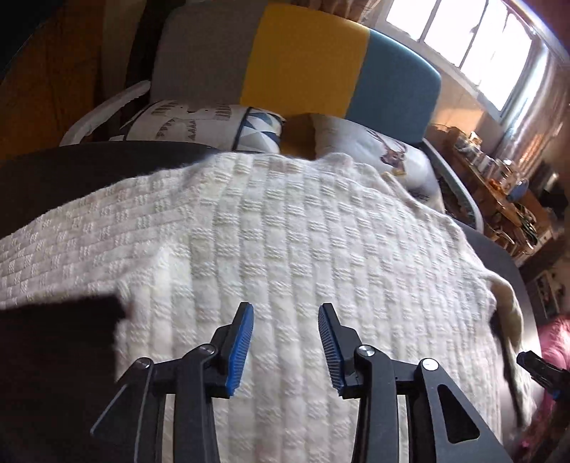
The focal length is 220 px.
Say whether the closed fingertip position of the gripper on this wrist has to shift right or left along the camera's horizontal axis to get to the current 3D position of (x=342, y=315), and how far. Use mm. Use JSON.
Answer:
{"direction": "right", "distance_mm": 46}

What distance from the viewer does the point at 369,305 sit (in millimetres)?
176

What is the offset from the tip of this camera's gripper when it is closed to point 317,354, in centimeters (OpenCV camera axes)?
(2.4, 3.9, 1.0)

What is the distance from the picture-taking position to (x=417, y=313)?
0.186m

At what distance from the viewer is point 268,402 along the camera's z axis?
0.113 meters

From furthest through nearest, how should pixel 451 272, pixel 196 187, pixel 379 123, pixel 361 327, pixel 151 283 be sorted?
pixel 379 123 → pixel 451 272 → pixel 196 187 → pixel 361 327 → pixel 151 283

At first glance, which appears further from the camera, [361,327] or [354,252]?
[354,252]

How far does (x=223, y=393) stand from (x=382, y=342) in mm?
143

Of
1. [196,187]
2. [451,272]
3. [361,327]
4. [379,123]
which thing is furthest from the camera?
[379,123]

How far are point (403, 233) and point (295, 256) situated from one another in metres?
0.156

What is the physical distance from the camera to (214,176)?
0.672 ft

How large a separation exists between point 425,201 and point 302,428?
0.771 metres

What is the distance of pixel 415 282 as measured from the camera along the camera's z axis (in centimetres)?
20.8

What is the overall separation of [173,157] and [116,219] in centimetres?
14.1

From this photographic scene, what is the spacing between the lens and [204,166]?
0.709 ft

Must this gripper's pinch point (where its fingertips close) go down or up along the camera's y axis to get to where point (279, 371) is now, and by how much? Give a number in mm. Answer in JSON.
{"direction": "down", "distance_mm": 44}

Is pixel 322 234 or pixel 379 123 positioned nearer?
pixel 322 234

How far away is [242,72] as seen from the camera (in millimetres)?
569

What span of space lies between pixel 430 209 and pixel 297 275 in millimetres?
275

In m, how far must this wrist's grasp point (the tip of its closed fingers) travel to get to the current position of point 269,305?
0.025

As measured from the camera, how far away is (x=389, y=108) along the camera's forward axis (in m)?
0.651

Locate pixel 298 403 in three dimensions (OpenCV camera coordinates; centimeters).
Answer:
(0.9, 9.9, 11.7)

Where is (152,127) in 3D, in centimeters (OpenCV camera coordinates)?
(-36.2, -33.6, 45.0)

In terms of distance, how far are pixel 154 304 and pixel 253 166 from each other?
0.173 m

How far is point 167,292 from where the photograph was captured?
0.130 metres

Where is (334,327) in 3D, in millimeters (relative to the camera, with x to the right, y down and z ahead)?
(22, 35, 92)

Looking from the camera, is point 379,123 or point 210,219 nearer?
point 210,219
